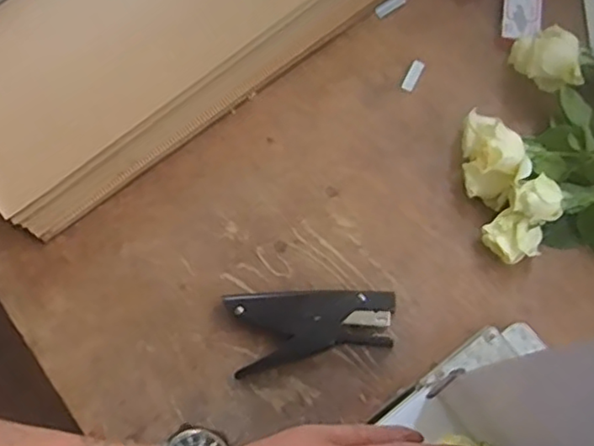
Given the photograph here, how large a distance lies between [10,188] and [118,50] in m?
0.166

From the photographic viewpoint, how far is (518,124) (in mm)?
607

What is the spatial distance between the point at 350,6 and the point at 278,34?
0.082 metres

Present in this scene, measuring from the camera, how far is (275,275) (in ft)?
1.933

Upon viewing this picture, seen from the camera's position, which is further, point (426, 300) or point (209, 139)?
point (209, 139)

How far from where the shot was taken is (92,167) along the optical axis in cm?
59.5

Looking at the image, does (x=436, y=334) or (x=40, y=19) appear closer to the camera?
(x=436, y=334)

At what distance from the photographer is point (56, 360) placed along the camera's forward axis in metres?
0.575

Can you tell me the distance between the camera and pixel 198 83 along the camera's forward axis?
0.608 m

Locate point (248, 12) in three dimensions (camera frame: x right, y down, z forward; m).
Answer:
(-0.048, -0.207, 0.616)

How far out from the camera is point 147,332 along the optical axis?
58.3cm

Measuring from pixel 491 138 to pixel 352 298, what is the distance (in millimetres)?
187

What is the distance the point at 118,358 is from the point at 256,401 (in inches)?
5.23

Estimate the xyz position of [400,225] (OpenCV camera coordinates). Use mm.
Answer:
(99, 3, 596)

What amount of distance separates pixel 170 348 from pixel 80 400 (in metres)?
0.093

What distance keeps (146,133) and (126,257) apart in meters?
0.121

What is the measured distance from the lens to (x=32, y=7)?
2.042 ft

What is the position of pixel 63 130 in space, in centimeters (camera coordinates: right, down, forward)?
(-22.2, -8.8, 59.5)

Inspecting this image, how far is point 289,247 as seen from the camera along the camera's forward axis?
596 millimetres

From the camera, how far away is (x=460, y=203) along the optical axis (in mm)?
597
